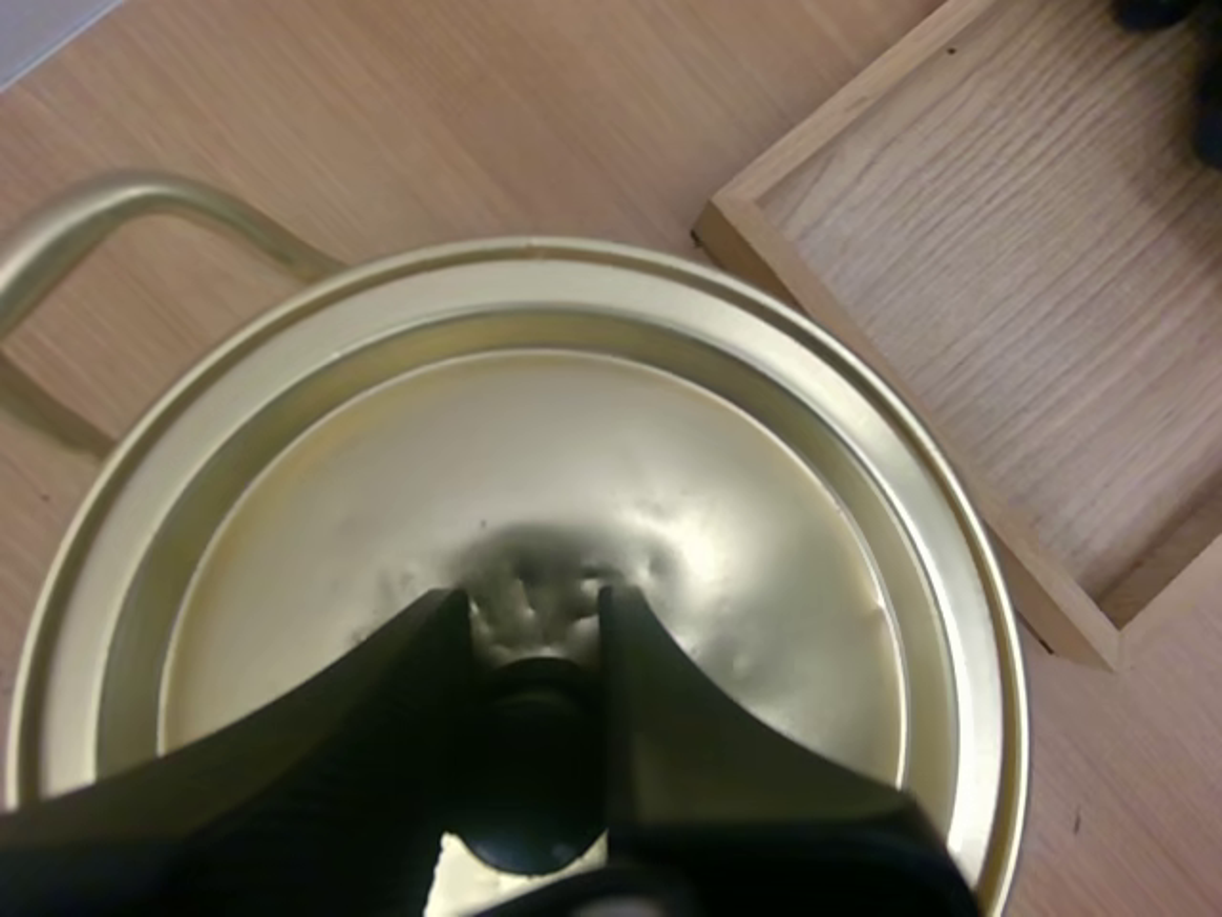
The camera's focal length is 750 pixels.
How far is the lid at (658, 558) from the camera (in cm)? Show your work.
Real size ≈ 16.1 cm
Opposite edges: (90, 498), (1006, 595)
Size in the image = √((1006 - 90)² + (595 - 498)²) = 921 px
Depth = focal length × real size / size in the image = 750 × 16.1 / 921 = 13.1 cm
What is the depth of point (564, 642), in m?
0.14
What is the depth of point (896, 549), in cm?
13.8
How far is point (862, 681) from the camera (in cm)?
14.1
